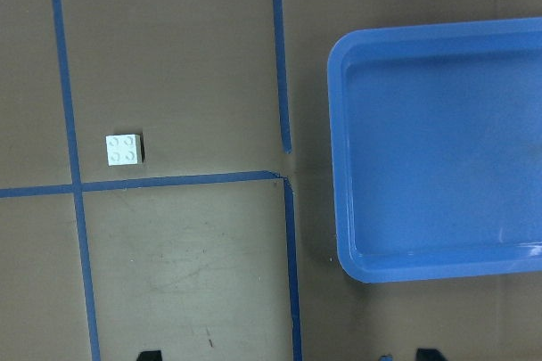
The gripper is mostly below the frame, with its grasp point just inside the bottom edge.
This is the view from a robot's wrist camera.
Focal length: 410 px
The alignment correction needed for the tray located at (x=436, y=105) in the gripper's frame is 7 in right and 5 in up.
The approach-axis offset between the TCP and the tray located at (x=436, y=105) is 12 in.
